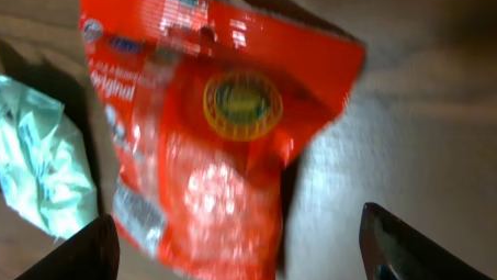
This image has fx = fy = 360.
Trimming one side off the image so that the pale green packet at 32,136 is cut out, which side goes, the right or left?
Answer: left
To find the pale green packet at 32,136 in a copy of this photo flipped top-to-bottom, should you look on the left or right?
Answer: left
